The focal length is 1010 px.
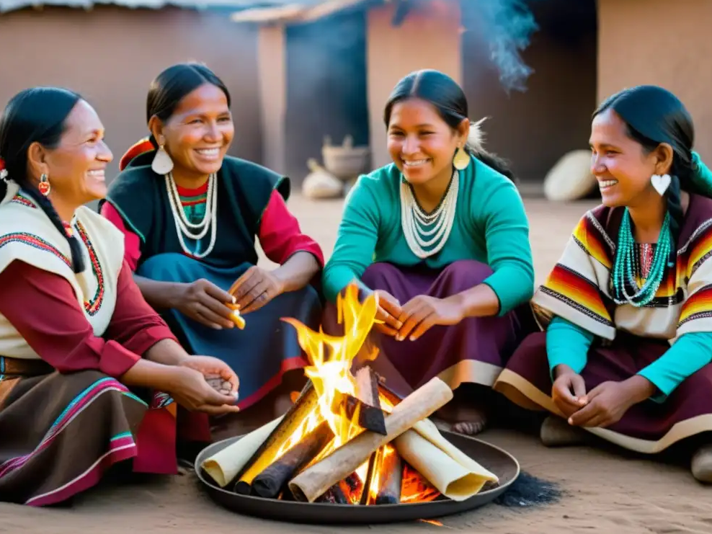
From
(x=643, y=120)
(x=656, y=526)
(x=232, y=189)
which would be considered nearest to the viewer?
(x=656, y=526)

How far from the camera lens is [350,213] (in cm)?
428

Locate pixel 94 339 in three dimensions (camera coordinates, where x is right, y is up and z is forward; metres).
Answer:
(-0.81, -0.23, 3.13)

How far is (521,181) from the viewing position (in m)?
14.3

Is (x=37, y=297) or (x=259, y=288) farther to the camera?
(x=259, y=288)

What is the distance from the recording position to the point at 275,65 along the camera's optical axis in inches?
612

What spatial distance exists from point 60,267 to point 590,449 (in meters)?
2.04

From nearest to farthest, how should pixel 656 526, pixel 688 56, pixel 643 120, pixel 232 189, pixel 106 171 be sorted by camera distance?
pixel 656 526 < pixel 643 120 < pixel 232 189 < pixel 688 56 < pixel 106 171

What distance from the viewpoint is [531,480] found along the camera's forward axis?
11.1 ft

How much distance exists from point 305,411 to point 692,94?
8699 mm

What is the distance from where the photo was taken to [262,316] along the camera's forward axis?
4.13m

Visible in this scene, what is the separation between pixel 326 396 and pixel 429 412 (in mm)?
330

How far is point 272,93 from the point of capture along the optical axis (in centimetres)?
1570

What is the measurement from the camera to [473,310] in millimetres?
3930

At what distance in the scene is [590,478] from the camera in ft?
11.3

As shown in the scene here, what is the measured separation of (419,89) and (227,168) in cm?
89

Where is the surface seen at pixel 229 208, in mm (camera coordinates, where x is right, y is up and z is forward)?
(-538, 248, 4275)

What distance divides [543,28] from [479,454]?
11.5 metres

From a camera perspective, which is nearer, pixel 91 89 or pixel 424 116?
pixel 424 116

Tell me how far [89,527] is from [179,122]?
180 cm

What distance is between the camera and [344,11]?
13851 millimetres

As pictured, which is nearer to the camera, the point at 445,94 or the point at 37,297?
the point at 37,297

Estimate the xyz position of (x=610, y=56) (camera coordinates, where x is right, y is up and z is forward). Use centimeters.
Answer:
(292, 242, 1155)
